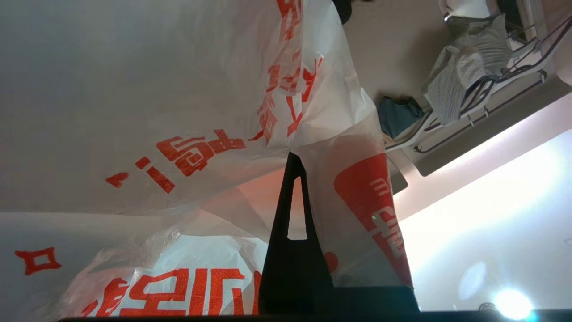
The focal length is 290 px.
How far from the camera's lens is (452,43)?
948 mm

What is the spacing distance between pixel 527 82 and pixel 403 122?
19.66 inches

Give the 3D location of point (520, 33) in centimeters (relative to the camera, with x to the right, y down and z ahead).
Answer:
(88.2, -49.5, 107.9)

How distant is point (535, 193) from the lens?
1.268 m

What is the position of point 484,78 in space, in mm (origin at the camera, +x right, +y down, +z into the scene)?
(705, -307, 1022)

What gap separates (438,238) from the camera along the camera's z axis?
1.455 meters

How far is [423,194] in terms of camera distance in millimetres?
1413

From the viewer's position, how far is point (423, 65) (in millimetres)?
1040

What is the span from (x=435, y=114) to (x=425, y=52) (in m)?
0.239

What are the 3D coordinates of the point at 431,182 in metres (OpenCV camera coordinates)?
(0.685, 0.085, 1.363)

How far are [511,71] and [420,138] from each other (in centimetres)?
39.8

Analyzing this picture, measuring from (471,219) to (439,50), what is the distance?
84.6 centimetres

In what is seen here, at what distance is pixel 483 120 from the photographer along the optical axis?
115.6 centimetres

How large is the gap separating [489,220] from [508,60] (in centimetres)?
73.8

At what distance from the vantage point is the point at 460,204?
141.5cm

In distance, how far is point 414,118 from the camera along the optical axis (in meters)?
1.131

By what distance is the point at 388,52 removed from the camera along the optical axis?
1.023 m

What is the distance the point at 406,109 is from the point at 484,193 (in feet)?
2.114
